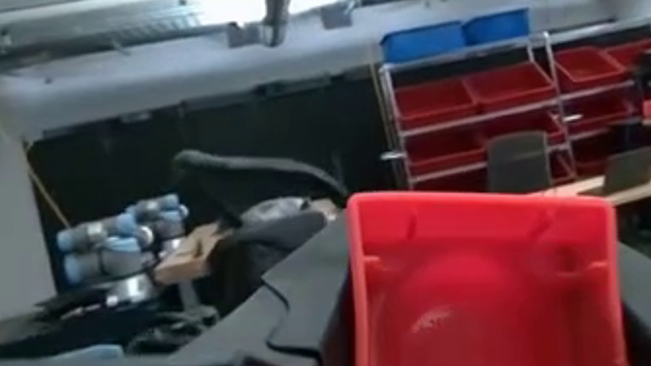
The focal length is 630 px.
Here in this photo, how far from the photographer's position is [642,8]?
17.348 ft

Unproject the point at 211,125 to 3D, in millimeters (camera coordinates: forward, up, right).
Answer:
(5012, 458, -865)

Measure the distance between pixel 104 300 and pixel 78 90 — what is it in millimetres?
3313

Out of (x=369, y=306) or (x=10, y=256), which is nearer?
(x=369, y=306)

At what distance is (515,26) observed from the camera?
4.549 metres

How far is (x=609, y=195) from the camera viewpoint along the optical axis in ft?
10.159

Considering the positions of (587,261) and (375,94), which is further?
(375,94)

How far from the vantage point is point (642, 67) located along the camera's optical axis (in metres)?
4.480

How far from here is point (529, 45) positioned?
4.626 meters

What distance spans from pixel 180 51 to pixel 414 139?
7.298ft

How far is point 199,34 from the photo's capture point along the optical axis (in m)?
5.435

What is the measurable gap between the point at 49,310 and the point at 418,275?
2.923 m

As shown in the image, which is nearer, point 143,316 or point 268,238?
point 268,238

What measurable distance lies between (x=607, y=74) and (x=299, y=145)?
97.51 inches

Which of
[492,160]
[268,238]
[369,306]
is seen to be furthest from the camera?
[492,160]

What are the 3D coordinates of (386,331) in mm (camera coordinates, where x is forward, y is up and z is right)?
(77, -18, 8)

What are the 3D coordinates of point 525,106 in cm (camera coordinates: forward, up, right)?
(455.6, 57.7, 150.1)

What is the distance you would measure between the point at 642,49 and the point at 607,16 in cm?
77.8

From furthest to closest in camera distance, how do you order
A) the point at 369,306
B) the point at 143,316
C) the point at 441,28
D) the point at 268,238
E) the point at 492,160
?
the point at 441,28 > the point at 492,160 > the point at 143,316 > the point at 268,238 > the point at 369,306

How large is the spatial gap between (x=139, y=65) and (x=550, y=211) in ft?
18.675

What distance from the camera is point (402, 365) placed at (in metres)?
0.076

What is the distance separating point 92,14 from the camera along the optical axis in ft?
15.915

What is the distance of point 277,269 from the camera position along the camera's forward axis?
3.24 inches
